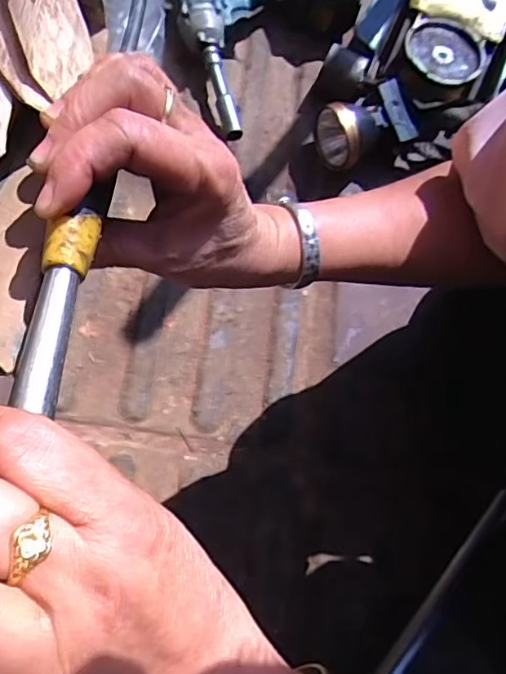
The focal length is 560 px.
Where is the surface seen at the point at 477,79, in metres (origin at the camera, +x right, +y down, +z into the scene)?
(0.292, -0.336, 0.728)

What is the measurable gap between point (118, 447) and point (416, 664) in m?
0.35

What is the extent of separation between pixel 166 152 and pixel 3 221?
80 millimetres

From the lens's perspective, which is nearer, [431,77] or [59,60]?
[59,60]

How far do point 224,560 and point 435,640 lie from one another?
21.2 centimetres

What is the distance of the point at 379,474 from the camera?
586mm

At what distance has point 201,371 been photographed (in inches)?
23.59

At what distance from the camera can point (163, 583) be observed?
0.17m

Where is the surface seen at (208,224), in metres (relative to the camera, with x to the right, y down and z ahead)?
(-0.020, -0.051, 0.253)

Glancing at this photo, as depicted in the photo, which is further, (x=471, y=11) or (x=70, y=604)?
(x=471, y=11)

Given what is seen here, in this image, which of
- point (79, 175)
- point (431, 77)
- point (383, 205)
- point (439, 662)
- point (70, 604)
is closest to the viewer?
point (70, 604)

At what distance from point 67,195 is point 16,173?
0.188ft

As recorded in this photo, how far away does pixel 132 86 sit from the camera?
216 millimetres

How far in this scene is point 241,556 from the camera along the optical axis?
21.48 inches

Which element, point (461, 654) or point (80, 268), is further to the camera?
point (461, 654)

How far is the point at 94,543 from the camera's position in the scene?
6.17 inches

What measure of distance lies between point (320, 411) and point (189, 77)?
46.4 cm

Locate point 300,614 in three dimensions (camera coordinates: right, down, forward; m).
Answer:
(0.045, 0.262, 0.535)

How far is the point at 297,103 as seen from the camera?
0.76 m

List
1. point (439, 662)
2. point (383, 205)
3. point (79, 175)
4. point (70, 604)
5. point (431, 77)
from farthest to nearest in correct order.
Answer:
1. point (431, 77)
2. point (439, 662)
3. point (383, 205)
4. point (79, 175)
5. point (70, 604)

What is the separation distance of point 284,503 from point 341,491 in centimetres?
6.1

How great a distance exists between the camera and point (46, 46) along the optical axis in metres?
0.24

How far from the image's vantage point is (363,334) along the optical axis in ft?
2.10
